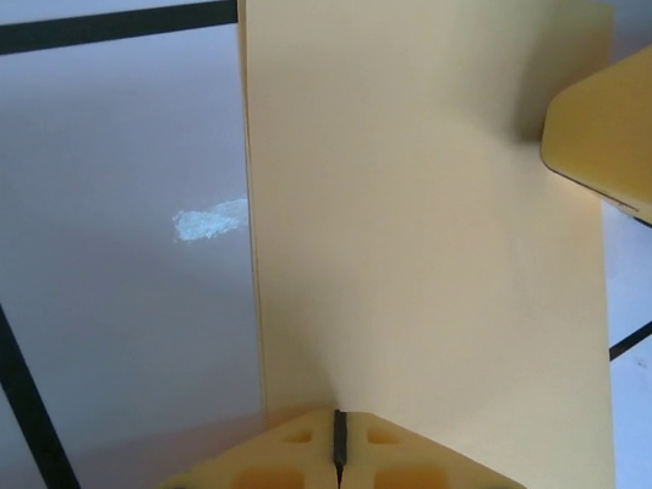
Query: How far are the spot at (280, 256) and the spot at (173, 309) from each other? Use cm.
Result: Roughly 2 centimetres in a straight line.
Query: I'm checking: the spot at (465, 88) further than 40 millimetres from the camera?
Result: Yes
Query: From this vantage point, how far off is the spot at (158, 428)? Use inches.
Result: Looks like 3 inches.
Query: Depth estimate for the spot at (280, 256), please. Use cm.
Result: It's about 9 centimetres away.
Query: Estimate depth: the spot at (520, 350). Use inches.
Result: It's roughly 5 inches from the lens.
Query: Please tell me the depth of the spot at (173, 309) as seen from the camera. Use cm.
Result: Roughly 8 centimetres.
